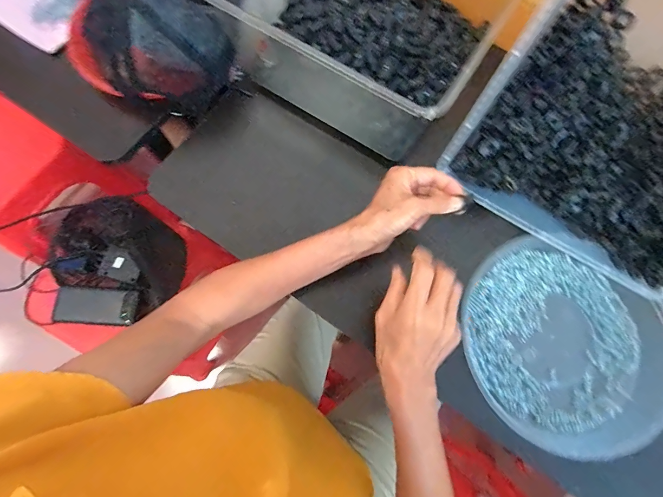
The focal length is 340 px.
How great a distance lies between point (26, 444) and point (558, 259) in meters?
0.52

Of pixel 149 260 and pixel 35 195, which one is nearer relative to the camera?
pixel 149 260

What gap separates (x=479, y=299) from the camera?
16.18 inches

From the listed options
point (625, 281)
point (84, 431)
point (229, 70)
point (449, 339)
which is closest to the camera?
point (84, 431)

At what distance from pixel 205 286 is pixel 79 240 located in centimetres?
50.1

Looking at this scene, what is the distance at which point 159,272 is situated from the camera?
0.66 meters

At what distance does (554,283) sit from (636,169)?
15.6cm

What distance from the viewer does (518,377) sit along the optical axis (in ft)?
1.29

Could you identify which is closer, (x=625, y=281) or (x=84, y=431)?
(x=84, y=431)

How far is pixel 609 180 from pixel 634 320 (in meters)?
0.17

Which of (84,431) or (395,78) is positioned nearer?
(84,431)

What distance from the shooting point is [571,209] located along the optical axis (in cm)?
40.9

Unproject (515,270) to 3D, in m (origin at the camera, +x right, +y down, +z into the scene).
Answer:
(0.230, 0.028, 0.422)

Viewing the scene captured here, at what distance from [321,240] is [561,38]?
1.094 feet

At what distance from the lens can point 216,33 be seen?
1.474 feet

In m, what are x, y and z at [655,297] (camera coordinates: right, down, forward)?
(0.363, 0.055, 0.380)

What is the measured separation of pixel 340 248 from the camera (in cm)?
35.5

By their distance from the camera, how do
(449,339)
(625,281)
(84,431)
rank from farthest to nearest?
1. (625,281)
2. (449,339)
3. (84,431)

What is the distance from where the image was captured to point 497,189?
1.363 ft

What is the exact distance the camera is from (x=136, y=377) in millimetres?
294

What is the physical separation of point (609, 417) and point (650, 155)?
29.8 centimetres

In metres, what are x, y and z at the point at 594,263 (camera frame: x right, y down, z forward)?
(0.306, 0.018, 0.395)

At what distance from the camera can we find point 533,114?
395mm
